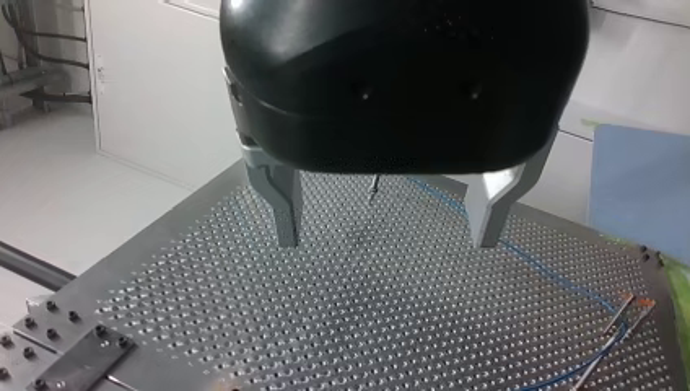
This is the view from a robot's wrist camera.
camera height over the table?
0.476 m
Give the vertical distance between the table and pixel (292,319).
0.000 m
